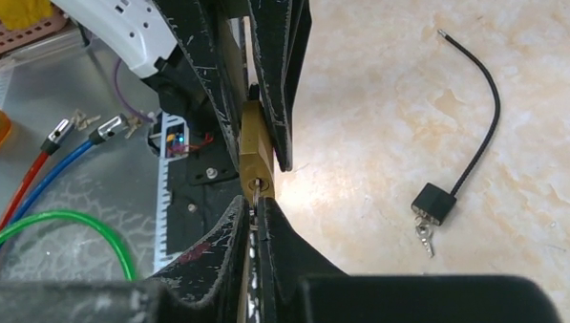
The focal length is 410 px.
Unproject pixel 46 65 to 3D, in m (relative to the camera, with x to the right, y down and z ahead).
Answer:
(-0.449, -0.180, 0.746)

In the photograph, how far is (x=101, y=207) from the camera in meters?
0.557

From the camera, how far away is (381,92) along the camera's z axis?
521mm

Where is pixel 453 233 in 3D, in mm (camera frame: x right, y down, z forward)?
(169, 72, 423)

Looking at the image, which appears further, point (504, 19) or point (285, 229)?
point (504, 19)

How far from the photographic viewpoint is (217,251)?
0.093 m

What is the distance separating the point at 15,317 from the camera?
31mm

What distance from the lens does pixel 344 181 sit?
48.2 centimetres

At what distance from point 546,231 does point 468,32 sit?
0.854 feet

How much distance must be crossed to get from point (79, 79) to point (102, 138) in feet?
0.572

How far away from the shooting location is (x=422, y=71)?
20.38 inches

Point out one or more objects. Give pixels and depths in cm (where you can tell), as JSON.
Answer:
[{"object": "padlock", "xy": [255, 149], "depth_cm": 15.6}, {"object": "black cable lock", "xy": [432, 203]}]

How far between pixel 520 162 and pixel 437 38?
0.193 m

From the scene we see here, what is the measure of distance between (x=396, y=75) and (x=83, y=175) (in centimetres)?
46.1

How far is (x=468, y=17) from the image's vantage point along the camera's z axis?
534mm

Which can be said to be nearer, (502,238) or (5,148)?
(502,238)

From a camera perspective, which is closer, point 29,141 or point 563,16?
point 563,16

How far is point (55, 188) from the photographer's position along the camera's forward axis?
59.6cm
